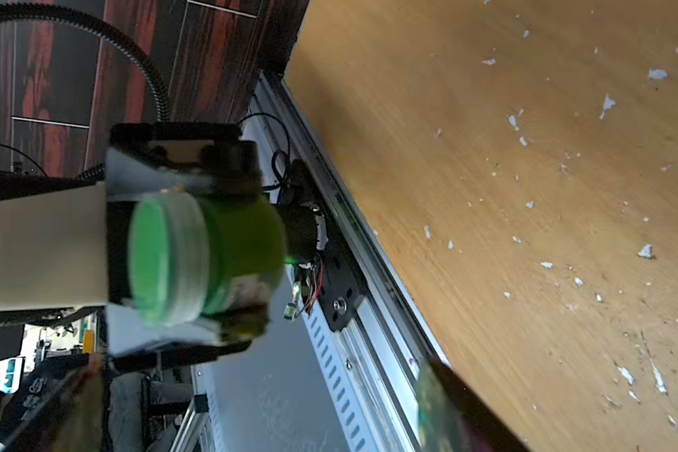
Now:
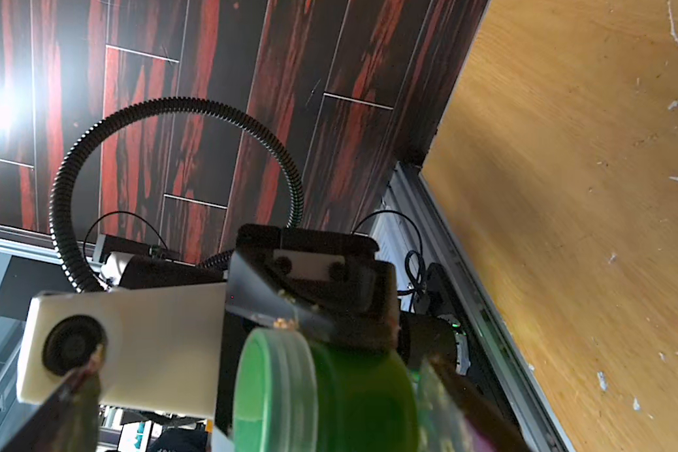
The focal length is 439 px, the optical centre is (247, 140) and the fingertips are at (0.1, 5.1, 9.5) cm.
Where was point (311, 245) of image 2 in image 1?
[183, 134]
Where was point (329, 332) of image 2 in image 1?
[210, 185]
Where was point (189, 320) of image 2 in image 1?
[70, 219]
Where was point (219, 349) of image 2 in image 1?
[105, 240]
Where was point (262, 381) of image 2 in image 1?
[157, 233]
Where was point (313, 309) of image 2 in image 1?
[195, 172]
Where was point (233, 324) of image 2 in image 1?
[117, 211]
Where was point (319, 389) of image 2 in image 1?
[206, 226]
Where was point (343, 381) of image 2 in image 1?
[224, 219]
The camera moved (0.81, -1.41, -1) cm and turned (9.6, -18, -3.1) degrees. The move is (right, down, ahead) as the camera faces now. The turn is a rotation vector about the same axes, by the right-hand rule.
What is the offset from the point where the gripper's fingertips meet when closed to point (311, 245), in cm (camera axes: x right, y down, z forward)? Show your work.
Match in image 1: (183, 134)
Lens distortion: small, but non-square pixels can throw off triangulation
Estimated depth ≈ 18.6 cm
Right of the camera ≈ 2.7 cm
Down from the camera ≈ 4.1 cm
From the fingertips = (right, down, depth) − fingertips = (2.7, 4.1, 18.6) − (0.1, 5.1, 9.5) = (2.6, -1.0, 9.1) cm
If I closed now, would that point be between the fingertips? no
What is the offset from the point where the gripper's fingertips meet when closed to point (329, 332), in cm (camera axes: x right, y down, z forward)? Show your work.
Match in image 1: (210, 185)
Lens distortion: small, but non-square pixels can throw off triangulation
Estimated depth ≈ 10.8 cm
Right of the camera ≈ 2.0 cm
Down from the camera ≈ 4.4 cm
From the fingertips = (right, down, depth) − fingertips = (2.0, 4.4, 10.8) − (0.1, 5.1, 9.5) = (1.9, -0.7, 1.3) cm
If I closed now, would that point be between the fingertips? maybe
